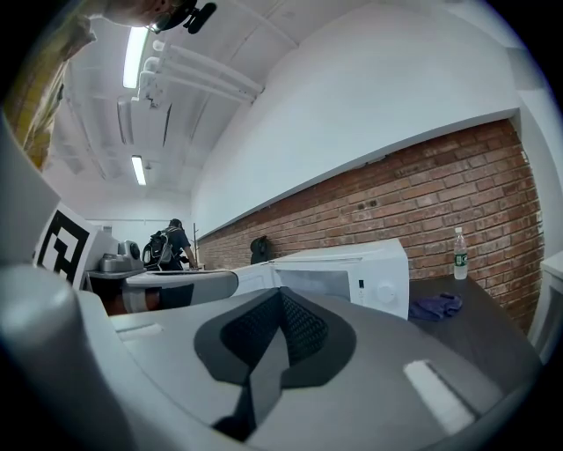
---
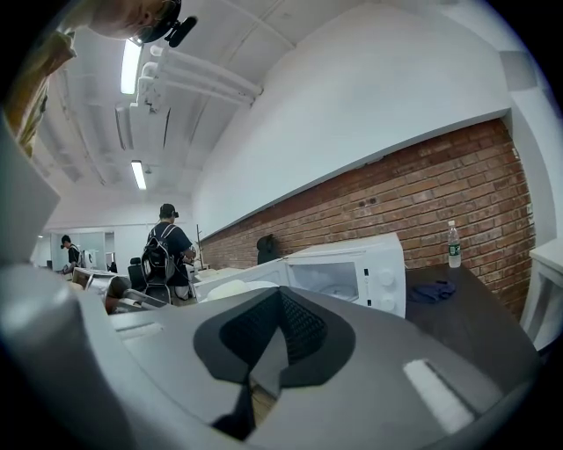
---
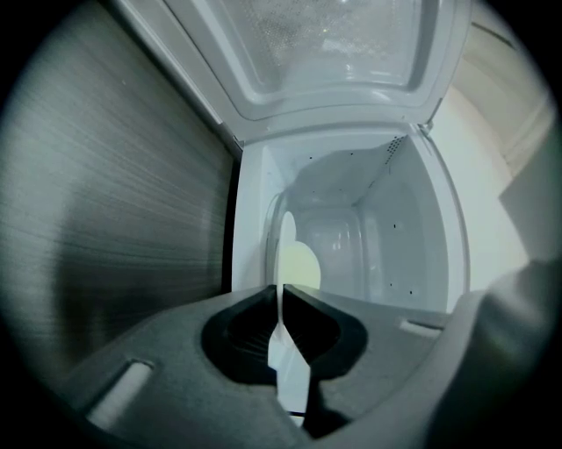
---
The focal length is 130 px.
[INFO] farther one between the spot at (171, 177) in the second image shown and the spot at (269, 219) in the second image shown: spot at (171, 177) in the second image shown
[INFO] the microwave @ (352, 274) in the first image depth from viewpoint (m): 0.30
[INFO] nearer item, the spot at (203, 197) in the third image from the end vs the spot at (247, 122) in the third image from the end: spot at (247, 122) in the third image from the end
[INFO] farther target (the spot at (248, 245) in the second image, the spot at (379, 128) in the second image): spot at (248, 245) in the second image
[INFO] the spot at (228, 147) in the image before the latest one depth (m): 1.77
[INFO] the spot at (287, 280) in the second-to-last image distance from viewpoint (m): 0.54
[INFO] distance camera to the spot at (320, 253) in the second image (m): 0.47
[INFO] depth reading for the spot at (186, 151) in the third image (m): 0.09
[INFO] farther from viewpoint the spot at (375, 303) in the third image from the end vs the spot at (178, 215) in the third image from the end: spot at (178, 215) in the third image from the end
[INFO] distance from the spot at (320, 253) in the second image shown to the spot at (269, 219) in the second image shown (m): 0.96
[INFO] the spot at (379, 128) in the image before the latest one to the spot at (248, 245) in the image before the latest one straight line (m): 1.74
